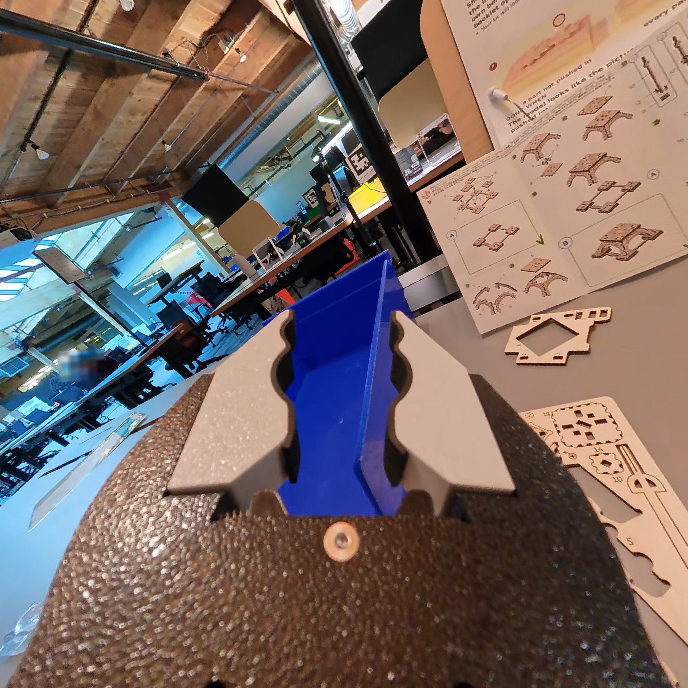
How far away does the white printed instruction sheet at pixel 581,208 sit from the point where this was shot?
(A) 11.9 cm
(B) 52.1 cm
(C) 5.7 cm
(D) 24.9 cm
D

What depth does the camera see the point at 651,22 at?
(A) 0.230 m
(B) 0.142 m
A

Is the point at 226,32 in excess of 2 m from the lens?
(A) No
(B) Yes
B

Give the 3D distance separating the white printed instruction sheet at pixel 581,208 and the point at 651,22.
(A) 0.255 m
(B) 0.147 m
B

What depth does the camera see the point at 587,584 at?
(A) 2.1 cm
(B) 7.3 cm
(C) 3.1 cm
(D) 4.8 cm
D

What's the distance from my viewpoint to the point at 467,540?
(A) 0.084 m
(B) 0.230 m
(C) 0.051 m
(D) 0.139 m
C

